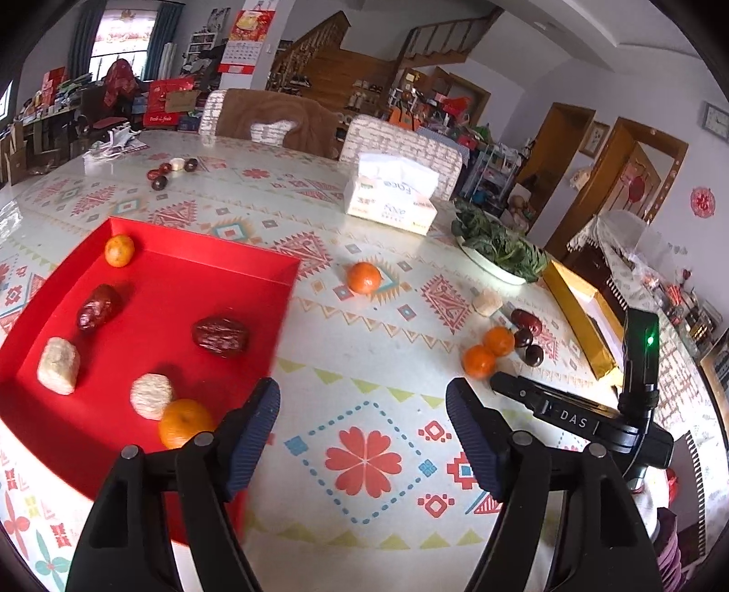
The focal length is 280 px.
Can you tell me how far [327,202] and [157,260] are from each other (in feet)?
0.934

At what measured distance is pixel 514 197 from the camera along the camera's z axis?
3203 mm

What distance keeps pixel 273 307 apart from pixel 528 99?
16.878 feet

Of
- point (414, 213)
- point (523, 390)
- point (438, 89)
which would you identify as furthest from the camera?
point (438, 89)

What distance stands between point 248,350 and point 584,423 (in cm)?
24.7

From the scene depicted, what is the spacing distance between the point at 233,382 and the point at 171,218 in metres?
0.248

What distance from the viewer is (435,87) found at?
3.250 metres

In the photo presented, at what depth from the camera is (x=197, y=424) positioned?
0.401 feet

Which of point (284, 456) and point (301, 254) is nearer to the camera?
point (284, 456)

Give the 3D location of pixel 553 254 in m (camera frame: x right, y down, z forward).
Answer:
(1.958, -0.539, 2.376)

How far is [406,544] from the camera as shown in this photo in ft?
0.436

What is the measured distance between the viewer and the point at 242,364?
0.624ft

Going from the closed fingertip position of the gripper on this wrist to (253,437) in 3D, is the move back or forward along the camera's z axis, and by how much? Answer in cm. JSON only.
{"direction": "back", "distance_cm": 4.9}

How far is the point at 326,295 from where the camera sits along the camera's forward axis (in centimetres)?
27.6

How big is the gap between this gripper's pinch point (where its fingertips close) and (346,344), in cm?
11.2

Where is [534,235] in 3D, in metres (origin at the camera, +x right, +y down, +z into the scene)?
(1.989, -0.831, 2.756)

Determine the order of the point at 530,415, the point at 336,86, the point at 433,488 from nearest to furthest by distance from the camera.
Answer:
1. the point at 433,488
2. the point at 530,415
3. the point at 336,86

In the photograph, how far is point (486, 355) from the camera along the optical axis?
248 millimetres

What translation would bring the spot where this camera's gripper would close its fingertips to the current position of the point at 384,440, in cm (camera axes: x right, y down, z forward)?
(1.6, 6.2, 5.7)

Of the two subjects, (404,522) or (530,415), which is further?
(530,415)

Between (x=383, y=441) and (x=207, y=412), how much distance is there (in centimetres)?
12.2

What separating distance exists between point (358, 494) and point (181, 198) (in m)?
0.414

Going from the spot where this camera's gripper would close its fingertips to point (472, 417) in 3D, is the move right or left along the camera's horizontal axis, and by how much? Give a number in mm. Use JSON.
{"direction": "right", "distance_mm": 37}

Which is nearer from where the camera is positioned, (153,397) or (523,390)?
(153,397)

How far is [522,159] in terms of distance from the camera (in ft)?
10.080

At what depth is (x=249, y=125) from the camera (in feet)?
2.301

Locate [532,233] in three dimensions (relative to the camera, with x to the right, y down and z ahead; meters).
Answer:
(1.996, -0.864, 2.800)
